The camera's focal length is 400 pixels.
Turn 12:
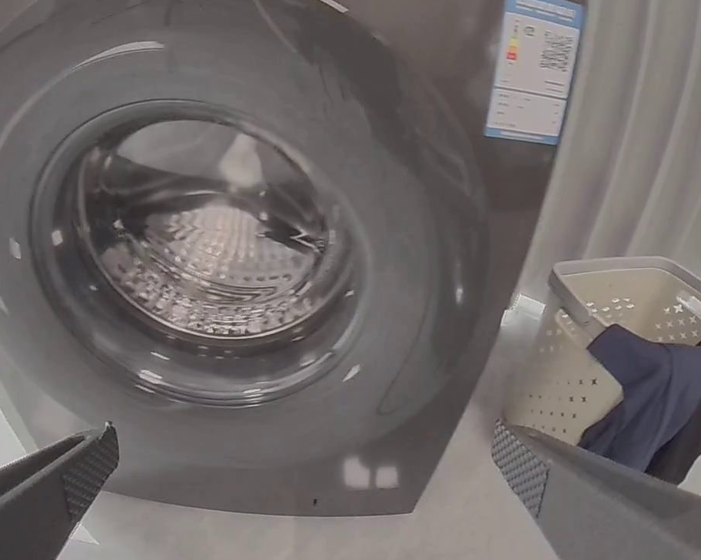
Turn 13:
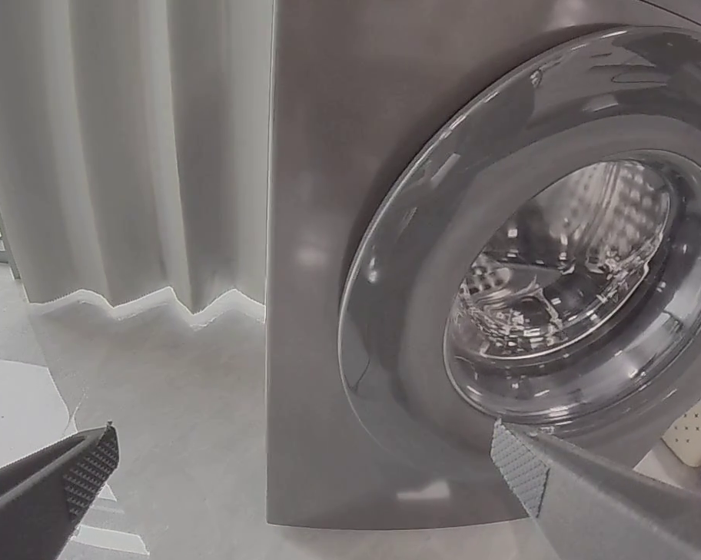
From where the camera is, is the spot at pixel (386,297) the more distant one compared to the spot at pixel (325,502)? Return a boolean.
False

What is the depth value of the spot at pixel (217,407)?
The depth is 75.6 centimeters.

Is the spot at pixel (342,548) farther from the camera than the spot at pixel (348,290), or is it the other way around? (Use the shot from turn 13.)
It's the spot at pixel (342,548).

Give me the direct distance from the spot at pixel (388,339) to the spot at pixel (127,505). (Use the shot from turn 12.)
It's about 53.1 centimeters.

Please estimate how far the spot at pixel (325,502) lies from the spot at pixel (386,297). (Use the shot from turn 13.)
roughly 38.2 centimeters

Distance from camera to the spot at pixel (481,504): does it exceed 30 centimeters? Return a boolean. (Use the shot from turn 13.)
True

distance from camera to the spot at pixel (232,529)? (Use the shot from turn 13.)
About 56.4 centimeters from the camera.

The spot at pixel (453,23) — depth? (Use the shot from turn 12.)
23.7 centimeters from the camera.

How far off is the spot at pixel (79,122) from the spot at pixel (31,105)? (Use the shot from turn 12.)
It's about 4.0 centimeters.

